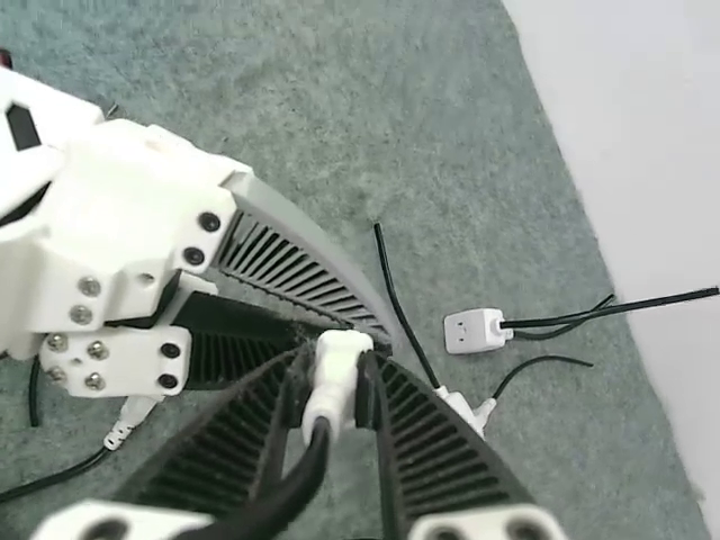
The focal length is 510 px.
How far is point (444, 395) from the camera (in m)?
0.36
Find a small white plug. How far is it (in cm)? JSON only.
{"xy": [474, 331], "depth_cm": 37.6}
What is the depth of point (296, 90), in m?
0.39
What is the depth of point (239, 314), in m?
0.16
